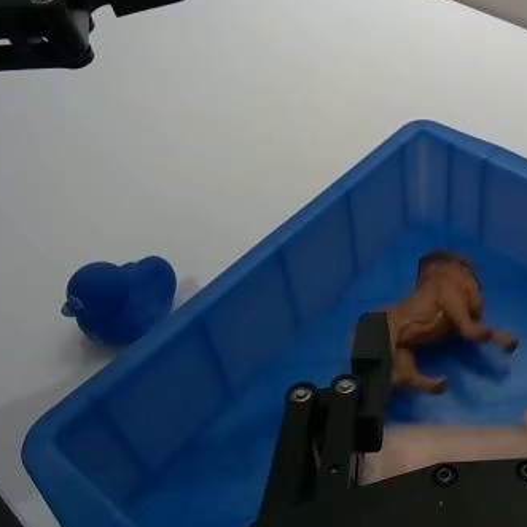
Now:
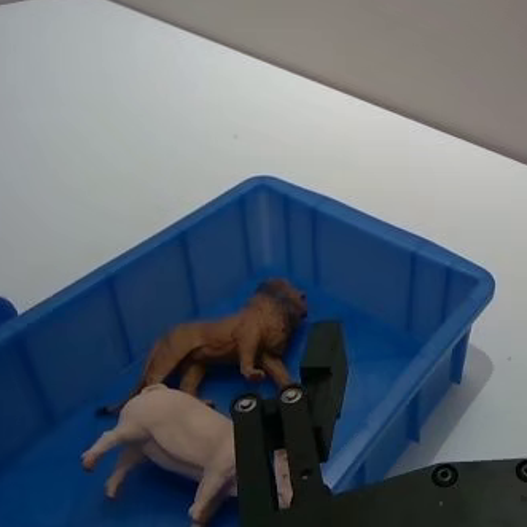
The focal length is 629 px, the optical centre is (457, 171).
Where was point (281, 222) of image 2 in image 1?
[442, 171]
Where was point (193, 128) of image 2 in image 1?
[318, 52]
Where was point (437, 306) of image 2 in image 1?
out of view
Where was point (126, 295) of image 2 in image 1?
[295, 263]
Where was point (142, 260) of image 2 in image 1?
[310, 225]
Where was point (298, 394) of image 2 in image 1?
on the gripper
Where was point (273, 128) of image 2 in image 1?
[402, 51]
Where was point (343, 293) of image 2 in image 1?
[512, 251]
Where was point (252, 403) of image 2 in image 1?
on the gripper
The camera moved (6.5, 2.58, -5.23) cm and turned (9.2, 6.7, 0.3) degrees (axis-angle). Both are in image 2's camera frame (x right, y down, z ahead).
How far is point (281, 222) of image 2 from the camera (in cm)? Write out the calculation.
In image 1: (442, 171)
Lens distortion: small
With the camera's turn undone = (442, 171) rotated by (-9.2, -6.7, -0.3) degrees = (367, 274)
Parallax in x = 367 − 281 = 86 px
Pixels from centre = 367 − 457 = -90 px
Depth = (focal length × move right − pixels from centre × move ahead) / parallax = (629 × 6.5 − (-90) × (-5.23)) / 86 = (4088.5 − 470.7) / 86 = 3617.8 / 86 = 42.1 cm
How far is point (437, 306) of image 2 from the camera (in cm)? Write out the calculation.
In image 1: out of view, so can't triangulate
Estimated depth ≈ 37.6 cm
